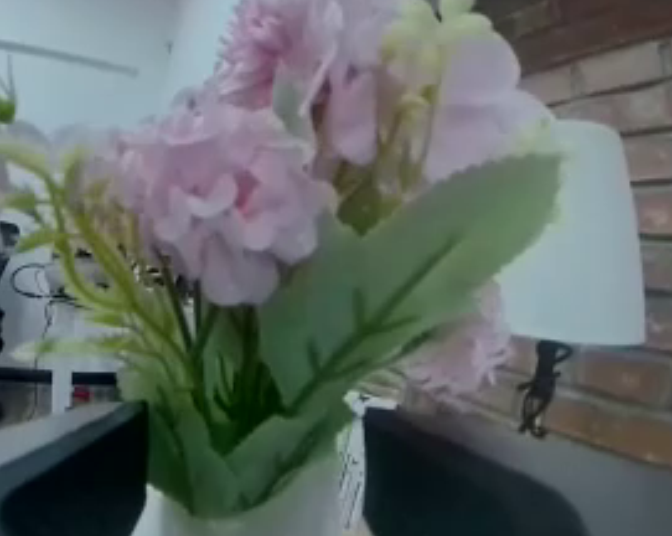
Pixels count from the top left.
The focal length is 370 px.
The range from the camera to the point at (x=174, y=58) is 1930 millimetres.
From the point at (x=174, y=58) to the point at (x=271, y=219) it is 2443 millimetres.
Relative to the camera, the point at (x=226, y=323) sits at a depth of 83 millimetres.
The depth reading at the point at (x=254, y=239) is 71 millimetres.
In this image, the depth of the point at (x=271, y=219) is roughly 71 millimetres.
